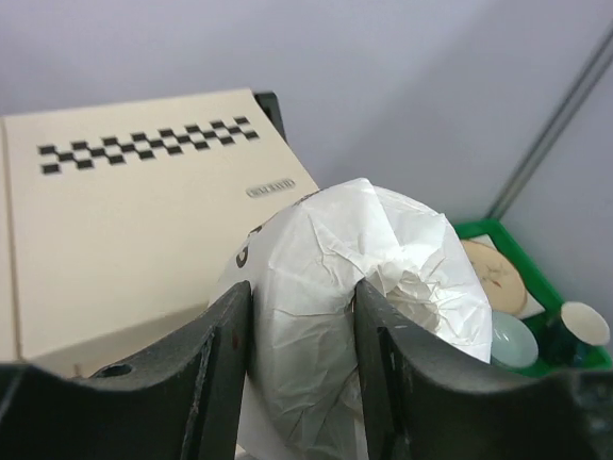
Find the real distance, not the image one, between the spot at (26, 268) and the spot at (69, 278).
2.9 centimetres.
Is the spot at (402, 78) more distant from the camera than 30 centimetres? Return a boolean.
True
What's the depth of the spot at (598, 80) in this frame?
71.6 centimetres.
